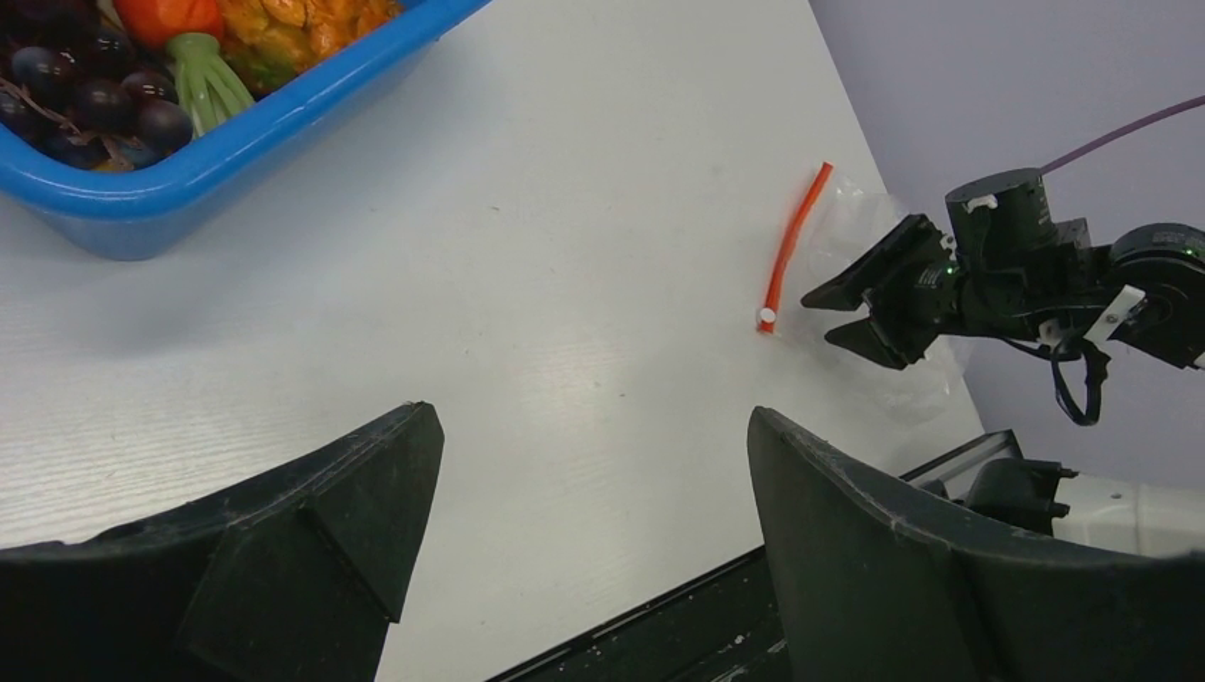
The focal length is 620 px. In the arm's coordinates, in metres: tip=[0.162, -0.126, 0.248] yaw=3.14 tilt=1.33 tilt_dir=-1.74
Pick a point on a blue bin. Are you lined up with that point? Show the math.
Blue bin: pixel (122, 213)
Going straight down, the gripper lands at: (364, 518)
Gap right in the image ≈ -0.123 m
Gap up in the image ≈ 0.084 m
Image right, in the arm's axes = (cos(yaw), sin(yaw)) = (cos(3.14), sin(3.14)) = (-1.000, 0.002)
Image up, in the arm's axes = (-sin(yaw), cos(yaw)) = (-0.002, -1.000)
Move = gap right * image right + gap up * image up = -0.123 * (-1.000, 0.002) + 0.084 * (-0.002, -1.000) = (0.123, -0.084) m
Goal = tip + move = (0.162, -0.126) + (0.123, -0.084) = (0.285, -0.210) m
Length of the move = sqrt(0.123^2 + (-0.084)^2) = 0.149 m
Lined up (within 0.02 m)? 0.149 >= 0.02, so no
